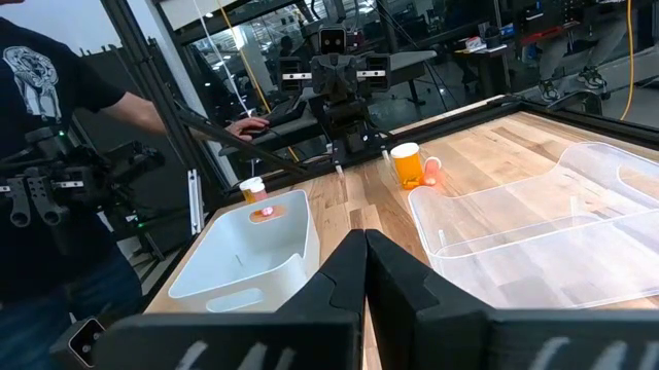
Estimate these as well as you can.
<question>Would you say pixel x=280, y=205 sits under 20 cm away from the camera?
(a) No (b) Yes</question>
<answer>a</answer>
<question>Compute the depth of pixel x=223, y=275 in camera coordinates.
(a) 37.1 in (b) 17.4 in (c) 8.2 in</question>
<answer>b</answer>
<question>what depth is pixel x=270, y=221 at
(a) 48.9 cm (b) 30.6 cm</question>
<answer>a</answer>
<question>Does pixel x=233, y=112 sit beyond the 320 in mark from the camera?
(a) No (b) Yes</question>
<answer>a</answer>
